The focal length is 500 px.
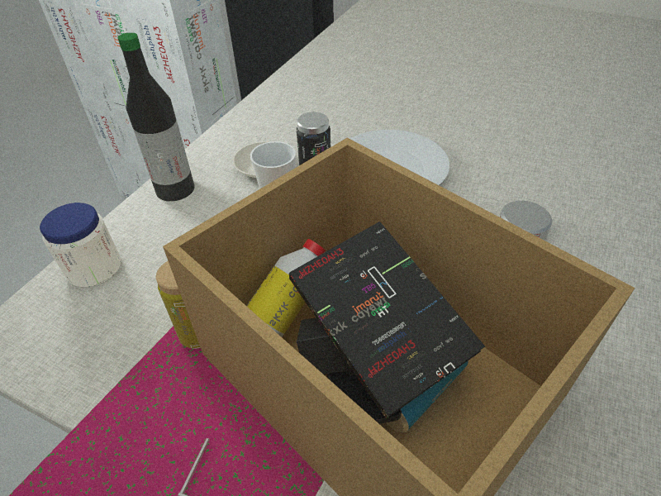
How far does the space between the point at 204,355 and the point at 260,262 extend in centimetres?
16.0

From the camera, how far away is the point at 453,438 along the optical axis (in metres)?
0.615

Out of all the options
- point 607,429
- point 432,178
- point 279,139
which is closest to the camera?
point 607,429

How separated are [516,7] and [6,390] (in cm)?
170.1

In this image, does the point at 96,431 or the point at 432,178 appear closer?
the point at 96,431

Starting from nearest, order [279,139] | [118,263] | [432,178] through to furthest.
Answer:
1. [118,263]
2. [432,178]
3. [279,139]

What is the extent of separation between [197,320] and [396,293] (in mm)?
252

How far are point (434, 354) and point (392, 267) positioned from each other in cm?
11.9

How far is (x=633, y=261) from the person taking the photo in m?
0.819

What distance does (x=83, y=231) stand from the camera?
740 millimetres

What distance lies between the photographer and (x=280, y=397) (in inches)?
20.94

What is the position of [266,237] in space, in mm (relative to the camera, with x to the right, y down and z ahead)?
(-86, -14, 663)

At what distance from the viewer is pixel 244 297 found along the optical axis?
69.4 centimetres

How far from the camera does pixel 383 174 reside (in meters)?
0.666

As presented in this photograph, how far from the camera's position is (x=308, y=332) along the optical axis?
0.612m

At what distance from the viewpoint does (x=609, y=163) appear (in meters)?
1.009

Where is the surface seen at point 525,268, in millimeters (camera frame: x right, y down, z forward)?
(225, 23, 573)

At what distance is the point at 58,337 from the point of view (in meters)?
0.740

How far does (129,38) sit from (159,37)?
2.781ft

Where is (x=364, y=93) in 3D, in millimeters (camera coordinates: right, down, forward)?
(85, -386, 1237)

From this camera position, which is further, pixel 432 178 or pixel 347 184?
pixel 432 178

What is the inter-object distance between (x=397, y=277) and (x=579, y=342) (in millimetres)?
222

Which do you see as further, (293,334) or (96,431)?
(293,334)
